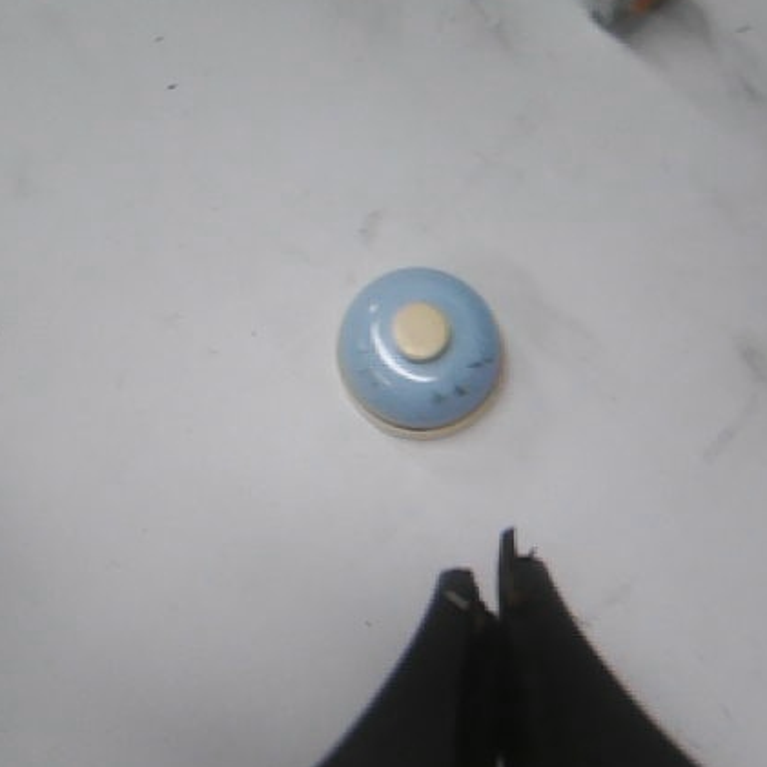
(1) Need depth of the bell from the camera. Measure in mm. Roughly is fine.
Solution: 298 millimetres
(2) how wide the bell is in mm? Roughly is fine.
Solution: 56 millimetres
